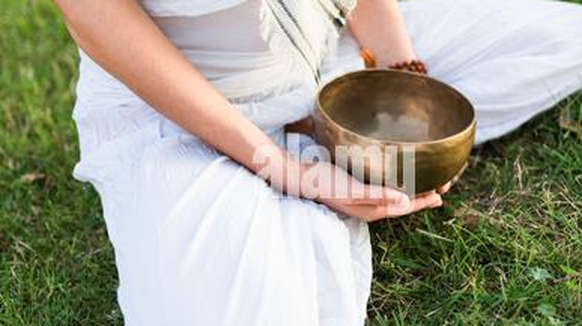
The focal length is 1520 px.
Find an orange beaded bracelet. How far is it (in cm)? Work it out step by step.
Position in the image: (394, 66)
Edges: (361, 56), (427, 69)
Apparent size = √((427 − 361)² + (69 − 56)²) = 67 px
Real size ≈ 7.6 cm
Distance from the camera = focal length × real size ÷ apparent size = 1520 × 7.6 ÷ 67 = 172.4 cm
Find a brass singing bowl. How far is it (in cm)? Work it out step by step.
Position in the image: (396, 128)
Edges: (316, 110), (471, 146)
Apparent size = √((471 − 316)² + (146 − 110)²) = 159 px
Real size ≈ 17.3 cm
Distance from the camera = focal length × real size ÷ apparent size = 1520 × 17.3 ÷ 159 = 165.4 cm
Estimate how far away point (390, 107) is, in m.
1.693
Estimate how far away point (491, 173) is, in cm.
171.1
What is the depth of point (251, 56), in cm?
156.7
